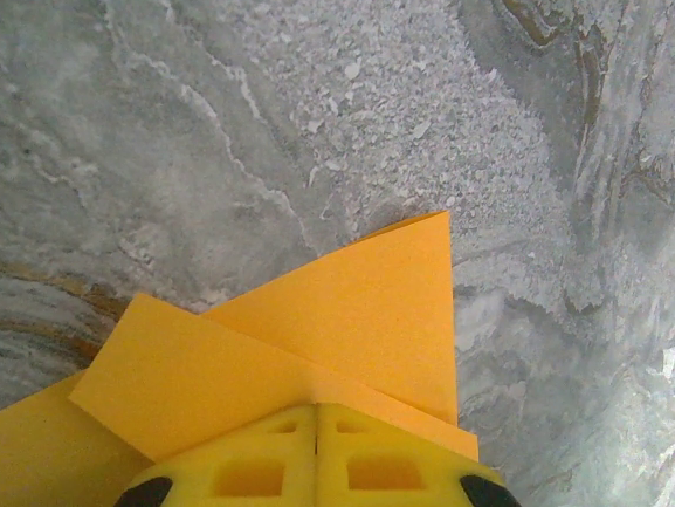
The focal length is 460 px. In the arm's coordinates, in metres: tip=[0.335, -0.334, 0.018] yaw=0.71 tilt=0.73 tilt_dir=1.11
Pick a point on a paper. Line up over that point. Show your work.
Paper: pixel (371, 315)
Going straight down, the gripper lands at: (307, 426)
Error right in the image ≈ 0.013 m
Error up in the image ≈ 0.022 m
Image right, in the arm's axes = (cos(yaw), sin(yaw)) = (cos(0.71), sin(0.71)) = (0.758, 0.652)
Image up, in the arm's axes = (-sin(yaw), cos(yaw)) = (-0.652, 0.758)
Move = error right × image right + error up × image up = 0.013 × (0.758, 0.652) + 0.022 × (-0.652, 0.758) = (-0.004, 0.025) m
Goal = tip + move = (0.335, -0.334) + (-0.004, 0.025) = (0.331, -0.309) m
Length of the move = √((-0.004)² + 0.025²) = 0.025 m
Already lined up (within 0.02 m)? 0.025 ≥ 0.02, so no
